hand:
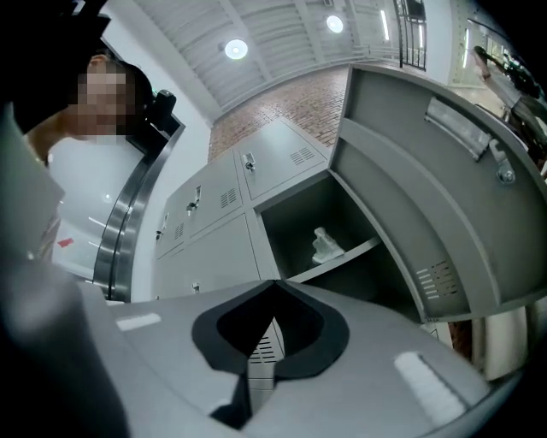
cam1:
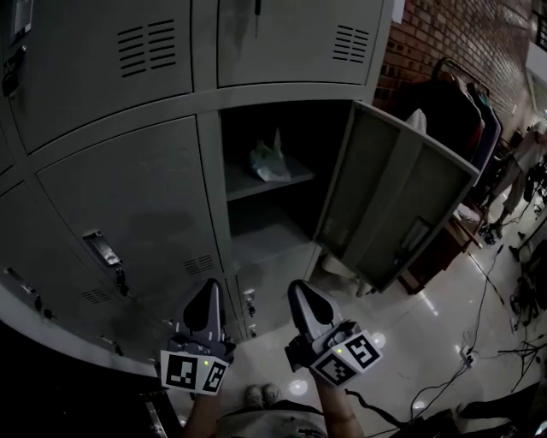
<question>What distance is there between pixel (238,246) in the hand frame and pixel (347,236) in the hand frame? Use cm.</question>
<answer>36.6 centimeters</answer>
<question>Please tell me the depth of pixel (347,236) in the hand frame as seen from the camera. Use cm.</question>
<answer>42.2 centimeters</answer>
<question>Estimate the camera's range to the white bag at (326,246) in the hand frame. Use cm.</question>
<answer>29.4 centimeters</answer>
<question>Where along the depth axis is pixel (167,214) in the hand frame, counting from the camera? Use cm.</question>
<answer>60.9 centimeters</answer>
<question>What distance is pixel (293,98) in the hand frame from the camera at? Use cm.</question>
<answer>154.9 centimeters</answer>
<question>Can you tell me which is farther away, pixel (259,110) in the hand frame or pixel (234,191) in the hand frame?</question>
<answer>pixel (259,110) in the hand frame</answer>
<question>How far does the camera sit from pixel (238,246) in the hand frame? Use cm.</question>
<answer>32.2 centimeters</answer>
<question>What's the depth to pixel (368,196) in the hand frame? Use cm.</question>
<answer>22.8 centimeters</answer>
